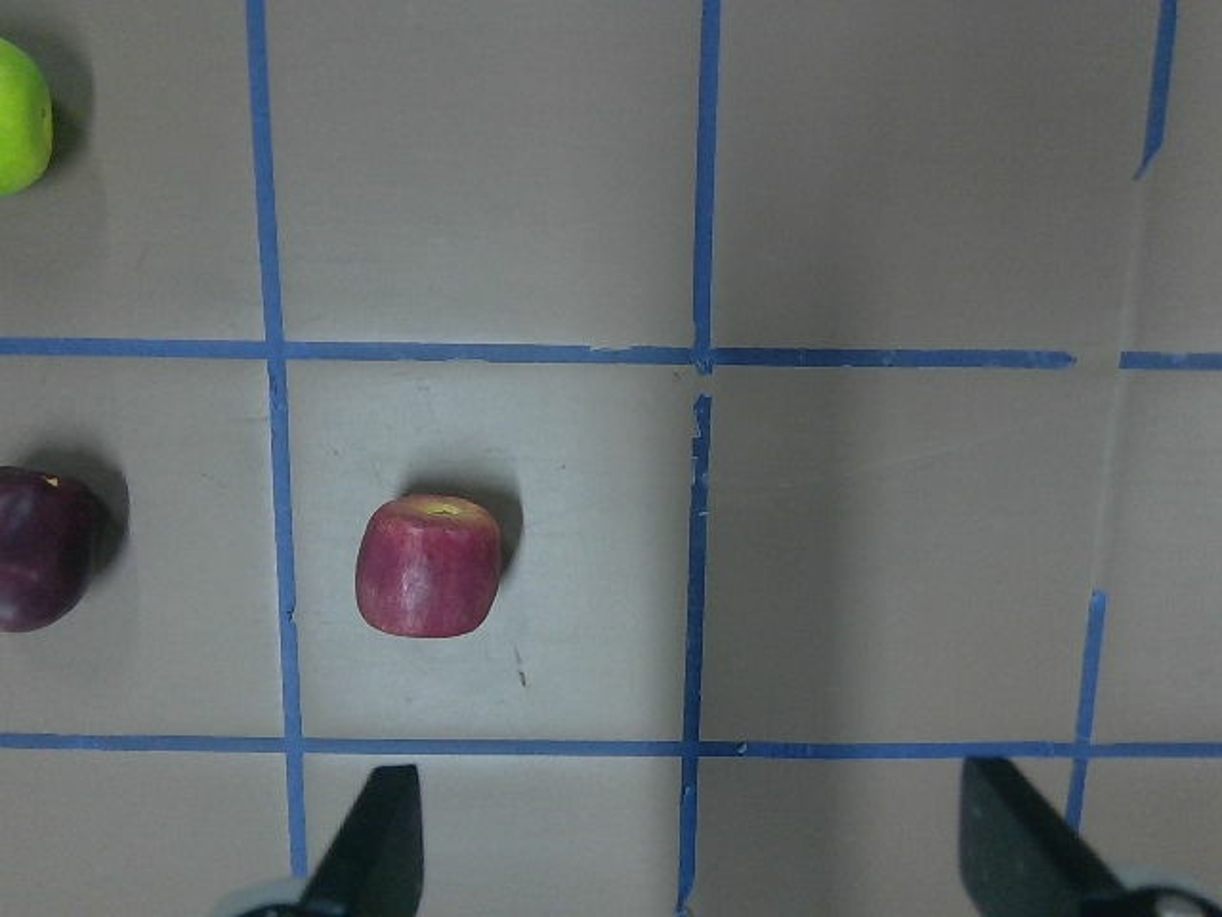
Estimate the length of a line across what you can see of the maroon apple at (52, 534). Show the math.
Actual size ~ 8.0 cm
Edges: (52, 474), (52, 621)
Apparent size = 621 - 474 = 147 px
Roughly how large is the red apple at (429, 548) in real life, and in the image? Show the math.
Actual size ~ 7.9 cm
Edges: (423, 639), (434, 496)
Apparent size = sqrt((434 - 423)**2 + (639 - 496)**2) = 143 px
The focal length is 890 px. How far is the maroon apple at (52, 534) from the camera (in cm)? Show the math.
Distance from the camera = focal length * actual size / apparent size = 890 * 8.0 / 147 = 48.4 cm
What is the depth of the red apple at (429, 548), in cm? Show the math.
Distance from the camera = focal length * actual size / apparent size = 890 * 7.9 / 143 = 49.2 cm
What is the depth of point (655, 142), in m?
0.473
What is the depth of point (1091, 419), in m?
0.508
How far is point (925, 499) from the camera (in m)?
0.517
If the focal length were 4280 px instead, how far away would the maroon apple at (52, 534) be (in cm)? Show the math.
Distance from the camera = focal length * actual size / apparent size = 4280 * 8.0 / 147 = 232.9 cm
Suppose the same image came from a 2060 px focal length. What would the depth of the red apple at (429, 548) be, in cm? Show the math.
Distance from the camera = focal length * actual size / apparent size = 2060 * 7.9 / 143 = 113.8 cm
